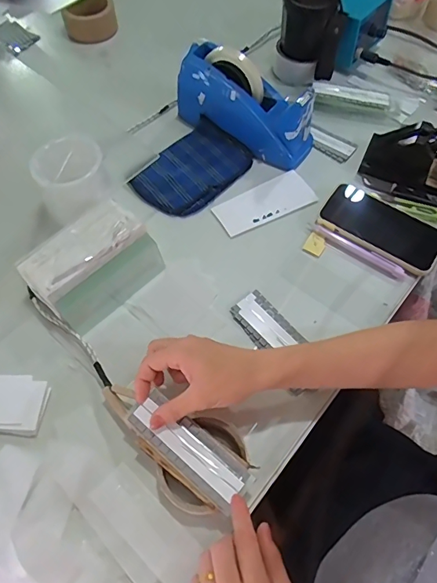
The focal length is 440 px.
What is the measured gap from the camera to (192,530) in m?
0.426

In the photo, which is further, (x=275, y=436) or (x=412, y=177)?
(x=412, y=177)

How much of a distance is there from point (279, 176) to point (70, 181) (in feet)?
0.965

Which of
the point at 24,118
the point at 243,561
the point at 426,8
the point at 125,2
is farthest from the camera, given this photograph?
the point at 125,2

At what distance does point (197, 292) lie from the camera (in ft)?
1.835

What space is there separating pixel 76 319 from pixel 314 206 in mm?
354

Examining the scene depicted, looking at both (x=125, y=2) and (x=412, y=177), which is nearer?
(x=412, y=177)

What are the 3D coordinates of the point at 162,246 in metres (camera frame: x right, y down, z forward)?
(-0.074, -0.060, 0.578)

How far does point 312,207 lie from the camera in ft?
2.021

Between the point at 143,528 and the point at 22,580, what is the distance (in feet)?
0.354

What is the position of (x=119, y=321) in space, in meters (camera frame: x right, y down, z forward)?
(-0.120, 0.036, 0.531)

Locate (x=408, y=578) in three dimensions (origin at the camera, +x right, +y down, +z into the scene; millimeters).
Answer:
(146, 221, 338)

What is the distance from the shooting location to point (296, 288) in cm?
56.2

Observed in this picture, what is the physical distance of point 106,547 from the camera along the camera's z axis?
0.411 metres

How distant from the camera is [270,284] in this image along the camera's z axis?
22.11 inches

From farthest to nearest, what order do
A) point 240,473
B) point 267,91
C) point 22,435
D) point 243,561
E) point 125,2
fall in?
1. point 125,2
2. point 267,91
3. point 22,435
4. point 240,473
5. point 243,561

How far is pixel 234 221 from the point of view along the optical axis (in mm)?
607

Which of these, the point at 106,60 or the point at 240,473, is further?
the point at 106,60

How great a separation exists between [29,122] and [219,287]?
42.8 cm

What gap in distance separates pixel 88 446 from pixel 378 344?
311mm

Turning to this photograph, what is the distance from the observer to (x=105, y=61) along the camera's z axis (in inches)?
30.38

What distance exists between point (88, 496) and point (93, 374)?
0.422 ft

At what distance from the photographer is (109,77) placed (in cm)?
74.1
